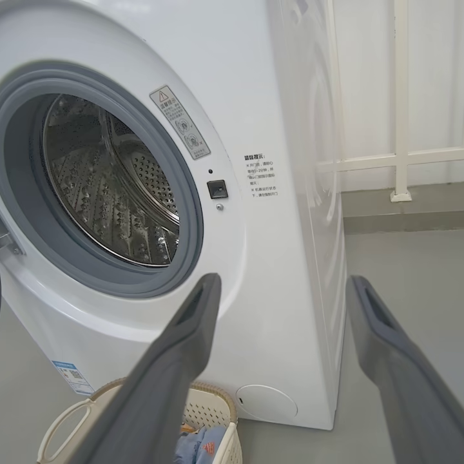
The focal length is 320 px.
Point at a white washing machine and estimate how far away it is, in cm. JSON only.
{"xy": [152, 133], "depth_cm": 34.4}
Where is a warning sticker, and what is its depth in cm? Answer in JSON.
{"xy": [163, 97], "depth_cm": 32.3}
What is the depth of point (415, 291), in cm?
81.9
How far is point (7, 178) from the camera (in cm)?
43.5
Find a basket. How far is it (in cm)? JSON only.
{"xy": [209, 406], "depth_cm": 50.8}
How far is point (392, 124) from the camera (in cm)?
100.9
